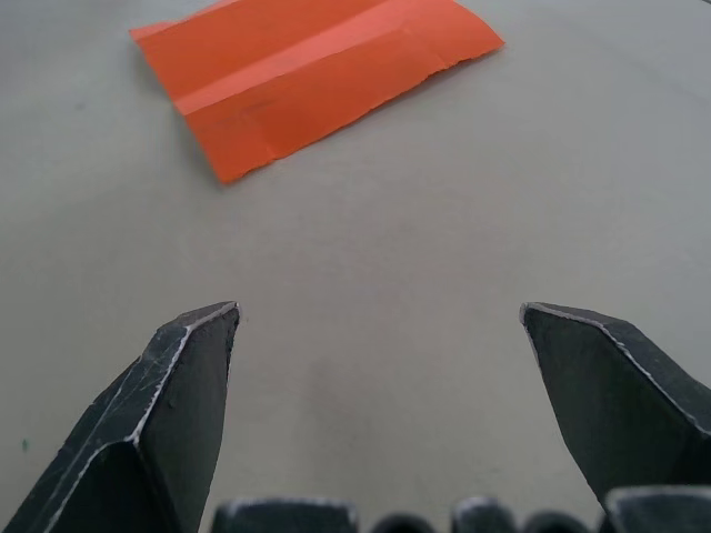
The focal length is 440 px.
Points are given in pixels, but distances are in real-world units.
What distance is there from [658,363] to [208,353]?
2.99 inches

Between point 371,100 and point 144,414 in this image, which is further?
point 371,100

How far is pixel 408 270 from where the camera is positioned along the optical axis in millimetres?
165

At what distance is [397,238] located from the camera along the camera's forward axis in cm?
17.3

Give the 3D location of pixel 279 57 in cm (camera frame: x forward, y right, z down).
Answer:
(21.7, -3.8, -10.3)

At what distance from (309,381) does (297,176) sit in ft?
0.299

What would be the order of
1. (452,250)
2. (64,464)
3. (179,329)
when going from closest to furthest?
(64,464), (179,329), (452,250)

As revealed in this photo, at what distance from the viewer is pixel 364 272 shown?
0.166m

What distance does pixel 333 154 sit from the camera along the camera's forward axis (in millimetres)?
196

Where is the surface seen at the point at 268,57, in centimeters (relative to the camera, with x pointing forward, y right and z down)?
(21.7, -4.4, -10.4)

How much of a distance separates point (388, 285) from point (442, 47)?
13.5 cm

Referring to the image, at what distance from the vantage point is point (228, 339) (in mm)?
98

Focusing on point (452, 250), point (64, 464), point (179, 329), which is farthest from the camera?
point (452, 250)

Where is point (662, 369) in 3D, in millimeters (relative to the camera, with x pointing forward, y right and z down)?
(65, 47, 16)

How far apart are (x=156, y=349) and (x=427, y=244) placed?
0.390ft

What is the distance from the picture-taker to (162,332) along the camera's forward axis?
0.075 meters

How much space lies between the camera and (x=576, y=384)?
8.0cm

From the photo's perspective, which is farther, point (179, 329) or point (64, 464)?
point (179, 329)

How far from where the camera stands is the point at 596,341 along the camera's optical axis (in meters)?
0.074

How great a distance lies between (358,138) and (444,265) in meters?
0.076

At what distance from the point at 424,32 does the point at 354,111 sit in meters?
0.065

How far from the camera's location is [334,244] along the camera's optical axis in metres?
0.174

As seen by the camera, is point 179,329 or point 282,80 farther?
point 282,80
